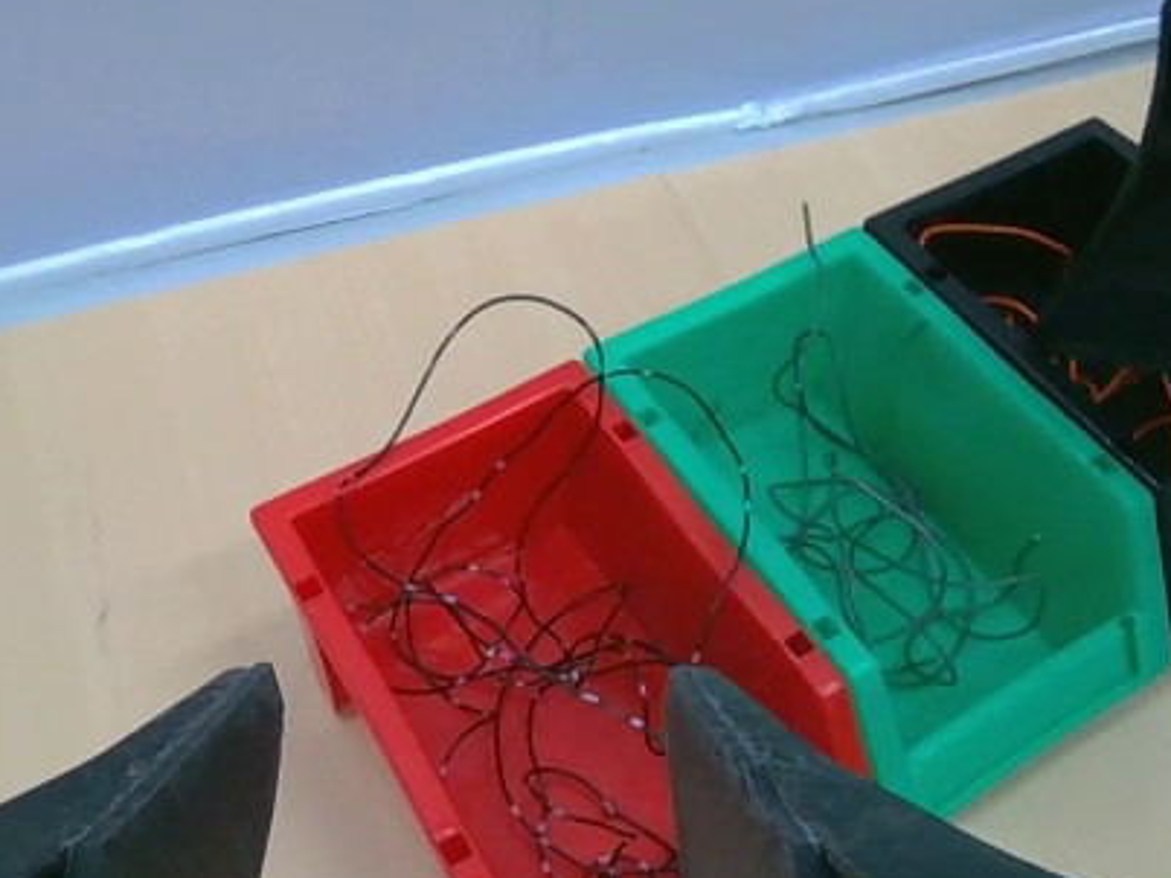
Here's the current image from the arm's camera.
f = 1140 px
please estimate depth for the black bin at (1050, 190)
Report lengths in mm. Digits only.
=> 434
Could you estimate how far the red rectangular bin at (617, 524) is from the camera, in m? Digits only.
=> 0.377
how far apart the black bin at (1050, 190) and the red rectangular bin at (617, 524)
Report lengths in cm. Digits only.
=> 22.3
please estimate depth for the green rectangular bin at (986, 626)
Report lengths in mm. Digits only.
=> 400
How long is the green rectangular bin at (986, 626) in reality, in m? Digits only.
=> 0.182
